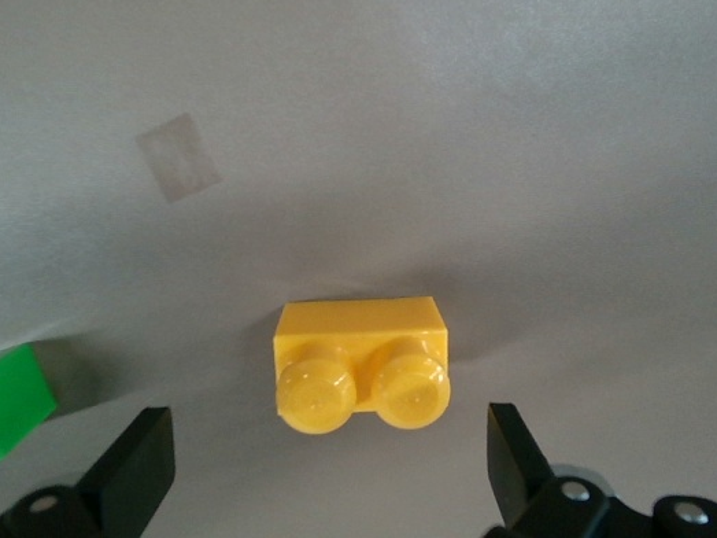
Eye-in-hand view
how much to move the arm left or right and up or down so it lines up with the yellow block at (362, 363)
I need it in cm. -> right: 0.9, up: 0.7
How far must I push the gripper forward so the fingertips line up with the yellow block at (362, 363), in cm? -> 2.5
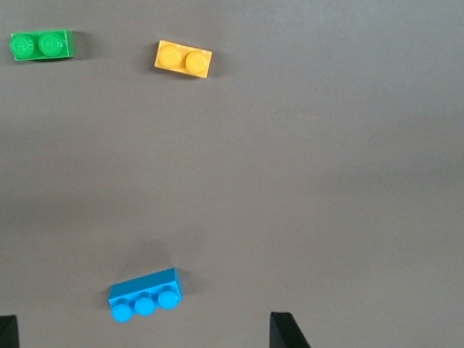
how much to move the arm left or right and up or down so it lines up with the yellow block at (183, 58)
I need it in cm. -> right: 2.2, up: 15.2
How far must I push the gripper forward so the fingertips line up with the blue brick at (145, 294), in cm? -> 38.8
